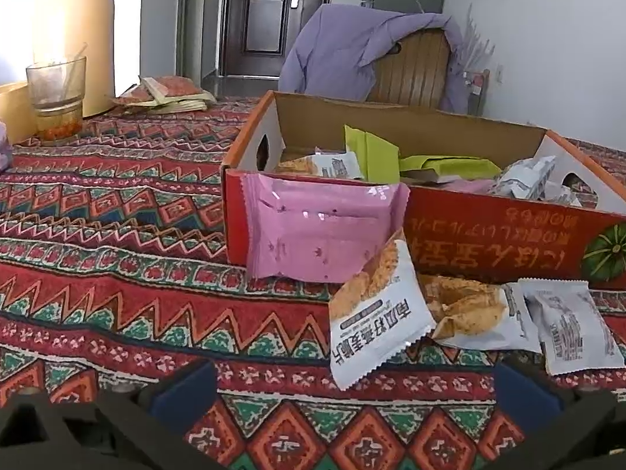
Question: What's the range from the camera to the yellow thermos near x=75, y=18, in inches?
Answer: ~18in

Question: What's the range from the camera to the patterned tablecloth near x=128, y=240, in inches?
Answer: ~12in

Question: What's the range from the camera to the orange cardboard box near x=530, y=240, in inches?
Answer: ~11in

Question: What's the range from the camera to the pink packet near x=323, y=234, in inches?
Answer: ~10in

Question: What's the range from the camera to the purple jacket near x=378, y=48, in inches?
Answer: ~46in

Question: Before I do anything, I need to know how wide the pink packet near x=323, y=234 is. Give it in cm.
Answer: ~8cm

